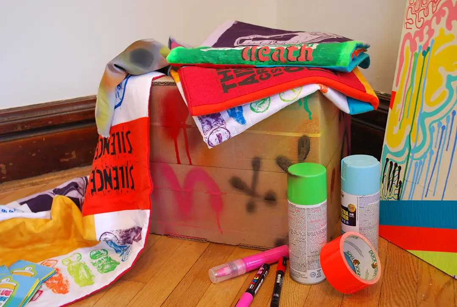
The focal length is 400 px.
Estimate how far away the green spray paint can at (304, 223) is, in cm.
67.9
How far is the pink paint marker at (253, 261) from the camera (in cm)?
74.7
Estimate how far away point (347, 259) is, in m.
0.662
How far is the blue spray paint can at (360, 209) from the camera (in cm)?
71.1
